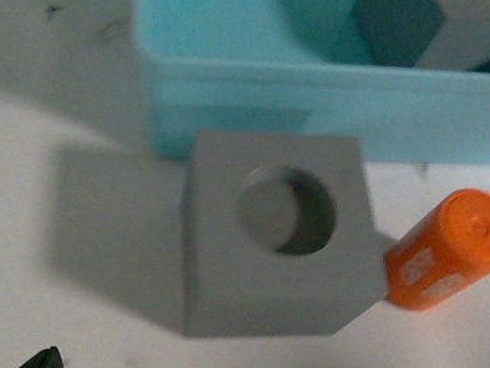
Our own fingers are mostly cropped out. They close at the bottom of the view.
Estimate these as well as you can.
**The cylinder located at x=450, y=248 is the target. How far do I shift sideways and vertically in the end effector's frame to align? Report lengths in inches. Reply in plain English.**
The in-plane displacement from the gripper axis to the cylinder located at x=450, y=248 amounts to 4.2 in right and 2.8 in down.

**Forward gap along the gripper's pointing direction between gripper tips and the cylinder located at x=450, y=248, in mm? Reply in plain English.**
Only counting the approach direction, the cylinder located at x=450, y=248 is forward of the fingertip plane by 157 mm.

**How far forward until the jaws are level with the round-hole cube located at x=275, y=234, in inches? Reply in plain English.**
Looking down the gripper's axis, the fingertips are behind the round-hole cube located at x=275, y=234 by 6.2 in.

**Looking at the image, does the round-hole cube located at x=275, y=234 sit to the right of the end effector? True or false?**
True.

